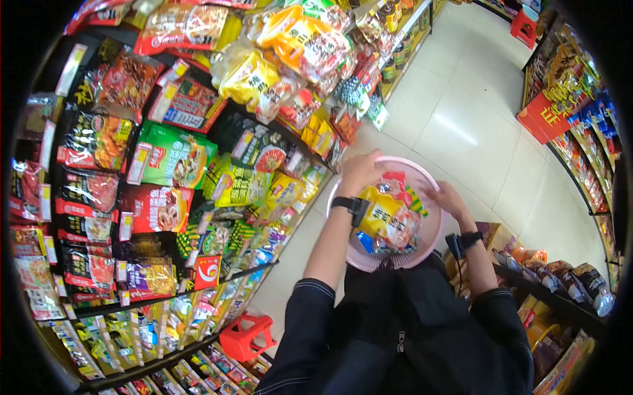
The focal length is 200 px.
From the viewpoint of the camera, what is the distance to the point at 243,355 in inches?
49.48

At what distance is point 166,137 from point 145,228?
324 millimetres

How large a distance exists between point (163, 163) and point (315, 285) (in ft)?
1.769

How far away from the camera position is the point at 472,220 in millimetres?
380

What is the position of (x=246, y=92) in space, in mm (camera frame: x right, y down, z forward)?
(-167, -262, 397)

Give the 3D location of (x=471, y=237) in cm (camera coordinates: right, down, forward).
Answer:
(36.9, 7.7, 38.2)

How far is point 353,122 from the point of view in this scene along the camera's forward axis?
48.69 inches

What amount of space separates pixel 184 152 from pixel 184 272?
0.617m

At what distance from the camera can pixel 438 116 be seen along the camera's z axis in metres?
1.237

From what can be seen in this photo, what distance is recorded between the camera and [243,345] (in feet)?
4.093

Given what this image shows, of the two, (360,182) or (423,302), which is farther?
(360,182)

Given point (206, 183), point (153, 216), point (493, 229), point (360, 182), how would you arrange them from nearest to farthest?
point (360, 182) → point (153, 216) → point (206, 183) → point (493, 229)

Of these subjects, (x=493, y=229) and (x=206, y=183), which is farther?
(x=493, y=229)

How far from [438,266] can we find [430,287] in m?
0.179

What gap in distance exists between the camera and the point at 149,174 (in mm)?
445

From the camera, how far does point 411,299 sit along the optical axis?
0.313 metres

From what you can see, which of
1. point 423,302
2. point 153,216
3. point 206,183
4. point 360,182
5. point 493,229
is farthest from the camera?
point 493,229

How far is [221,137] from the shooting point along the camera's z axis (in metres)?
0.711

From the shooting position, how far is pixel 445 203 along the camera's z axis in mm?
435

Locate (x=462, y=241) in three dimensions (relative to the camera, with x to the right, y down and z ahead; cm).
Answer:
(35.5, 8.8, 40.2)

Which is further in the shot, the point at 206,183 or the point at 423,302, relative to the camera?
the point at 206,183

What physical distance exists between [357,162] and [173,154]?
51.8cm

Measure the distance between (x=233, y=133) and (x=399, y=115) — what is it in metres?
1.187
